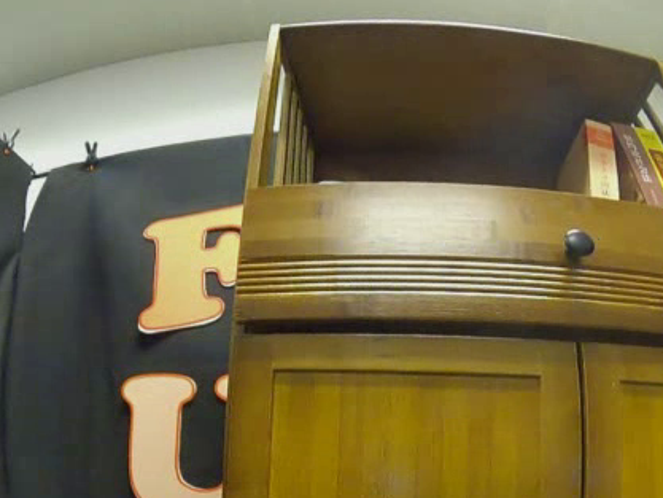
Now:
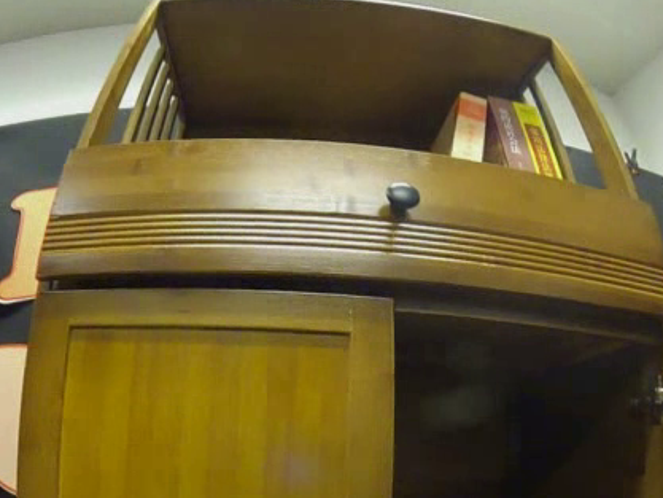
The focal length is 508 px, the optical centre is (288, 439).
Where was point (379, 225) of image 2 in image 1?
[556, 270]
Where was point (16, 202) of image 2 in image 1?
[149, 232]
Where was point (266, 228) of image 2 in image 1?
[454, 275]
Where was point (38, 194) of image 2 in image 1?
[171, 224]
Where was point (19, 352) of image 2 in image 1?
[173, 382]
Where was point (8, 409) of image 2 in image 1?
[162, 437]
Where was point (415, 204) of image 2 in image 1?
[590, 251]
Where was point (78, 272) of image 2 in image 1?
[277, 317]
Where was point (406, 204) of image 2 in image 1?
[581, 251]
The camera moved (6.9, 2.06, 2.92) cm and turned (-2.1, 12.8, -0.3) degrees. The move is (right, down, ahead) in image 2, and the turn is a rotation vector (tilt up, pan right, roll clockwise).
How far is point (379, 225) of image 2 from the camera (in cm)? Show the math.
Match in image 1: (556, 270)
Lens distortion: too large to triangulate
Estimated depth ≈ 37.2 cm
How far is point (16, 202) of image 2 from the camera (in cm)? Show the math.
Match in image 1: (149, 232)
Lens distortion: too large to triangulate
Estimated depth ≈ 88.8 cm
